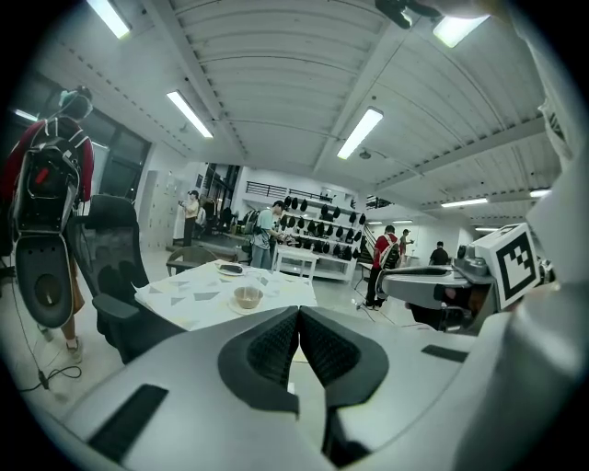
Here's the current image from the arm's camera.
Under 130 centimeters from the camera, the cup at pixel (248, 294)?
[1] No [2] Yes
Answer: [2] Yes
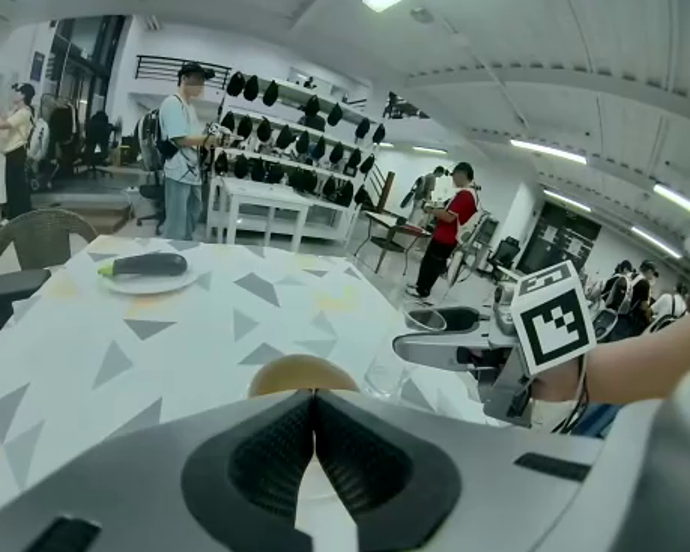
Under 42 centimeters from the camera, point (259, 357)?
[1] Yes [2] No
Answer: [1] Yes
